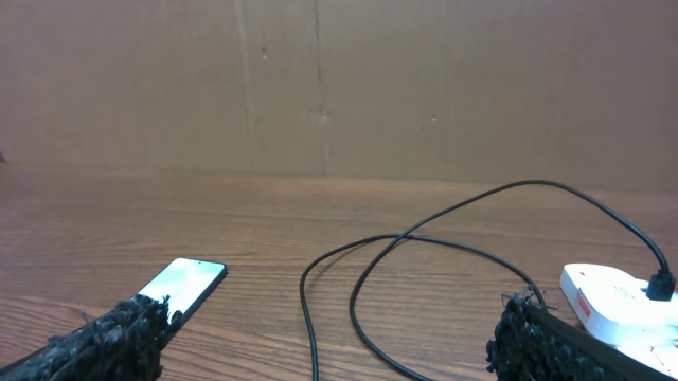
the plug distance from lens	10.0 inches
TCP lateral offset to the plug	right 9.6 inches
